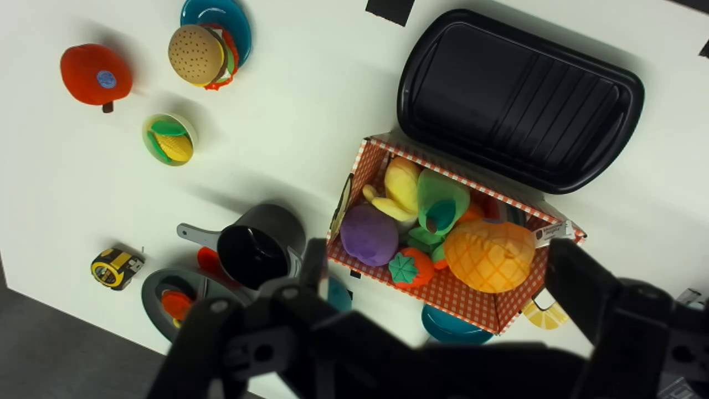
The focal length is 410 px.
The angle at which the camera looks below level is 58°.
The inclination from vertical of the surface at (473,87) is 87°.
